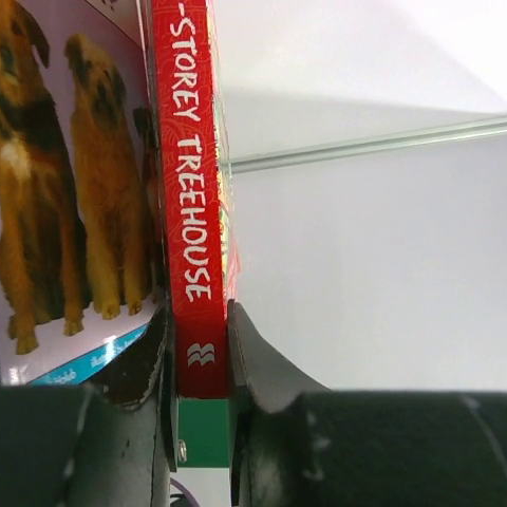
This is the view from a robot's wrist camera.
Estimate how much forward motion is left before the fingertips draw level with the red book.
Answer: approximately 0.040 metres
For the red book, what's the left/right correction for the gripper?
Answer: 0.007 metres to the left
